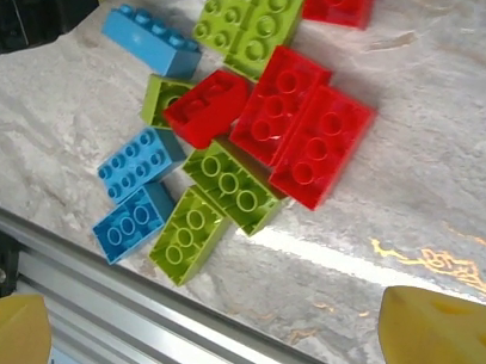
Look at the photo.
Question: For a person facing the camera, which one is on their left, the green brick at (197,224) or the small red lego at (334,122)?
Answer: the small red lego

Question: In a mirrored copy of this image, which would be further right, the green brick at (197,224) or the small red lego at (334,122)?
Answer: the green brick

